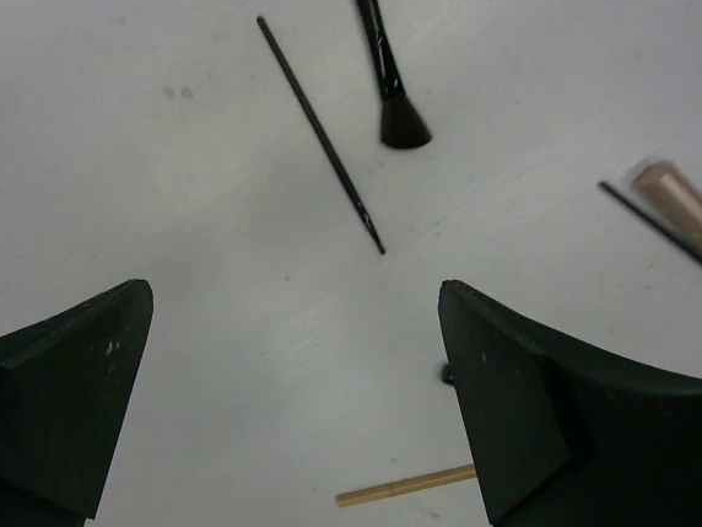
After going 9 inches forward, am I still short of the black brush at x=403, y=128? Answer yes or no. No
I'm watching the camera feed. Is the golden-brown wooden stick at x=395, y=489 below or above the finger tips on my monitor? Below
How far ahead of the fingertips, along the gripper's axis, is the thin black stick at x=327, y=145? 5.9 inches
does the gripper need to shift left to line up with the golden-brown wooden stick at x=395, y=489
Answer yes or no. No
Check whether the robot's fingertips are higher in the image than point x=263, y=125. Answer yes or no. No
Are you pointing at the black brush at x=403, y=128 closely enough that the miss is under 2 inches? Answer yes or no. No
